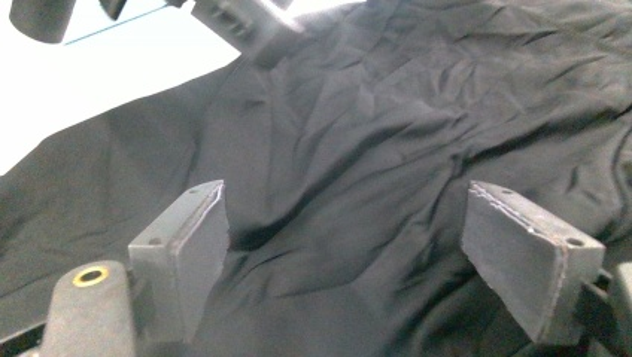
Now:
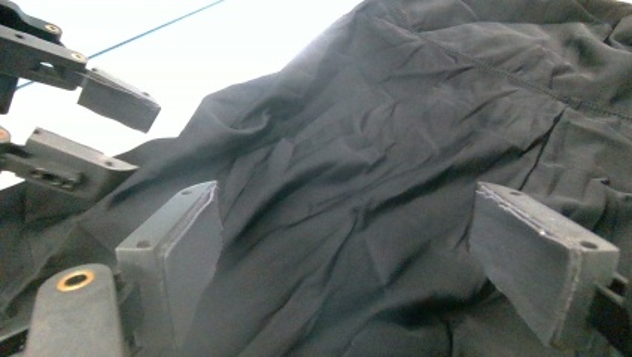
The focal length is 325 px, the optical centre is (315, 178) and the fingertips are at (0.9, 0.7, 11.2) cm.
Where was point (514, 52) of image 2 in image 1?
[603, 18]
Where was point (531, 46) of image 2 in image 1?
[620, 13]
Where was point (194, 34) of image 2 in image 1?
out of view
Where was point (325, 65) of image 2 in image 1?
[398, 18]
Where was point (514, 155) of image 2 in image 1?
[610, 117]
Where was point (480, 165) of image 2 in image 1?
[575, 124]
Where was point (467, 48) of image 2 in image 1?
[551, 12]
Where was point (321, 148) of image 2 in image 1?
[400, 101]
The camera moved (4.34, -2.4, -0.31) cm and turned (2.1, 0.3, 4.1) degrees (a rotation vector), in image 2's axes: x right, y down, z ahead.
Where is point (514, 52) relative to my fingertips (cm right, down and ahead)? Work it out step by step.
In image 1: (603, 18)
Lens distortion: small
Without the rotation = (603, 18) rotated by (-2.1, -0.3, -4.1) degrees = (583, 14)
Disparity in x = 583 - 514 = 69 px
Pixels from centre = 583 - 315 = 268 px
Depth = (focal length * move right - pixels from centre * move ahead) / disparity = (325 * 4.34 - 268 * (-0.31)) / 69 = (1410.5 - (-83.08)) / 69 = 1493.58 / 69 = 21.6 cm
Right of the camera: about 13.4 cm
Down from the camera: about -8.4 cm
Offset = (right, down, depth) - fingertips = (13.4, -8.4, 21.6) - (0.9, 0.7, 11.2) = (12.5, -9.1, 10.4) cm
Between the fingers? no
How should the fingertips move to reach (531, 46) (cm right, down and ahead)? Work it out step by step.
In image 1: (620, 13)
Lens distortion: small
Without the rotation = (620, 13) rotated by (-2.1, -0.3, -4.1) degrees = (599, 8)
Disparity in x = 599 - 531 = 68 px
Pixels from centre = 599 - 315 = 284 px
Depth = (focal length * move right - pixels from centre * move ahead) / disparity = (325 * 4.34 - 284 * (-0.31)) / 68 = (1410.5 - (-88.04)) / 68 = 1498.54 / 68 = 22.0 cm
Right of the camera: about 14.8 cm
Down from the camera: about -9.0 cm
Offset = (right, down, depth) - fingertips = (14.8, -9.0, 22.0) - (0.9, 0.7, 11.2) = (13.9, -9.7, 10.8) cm
Between the fingers? no
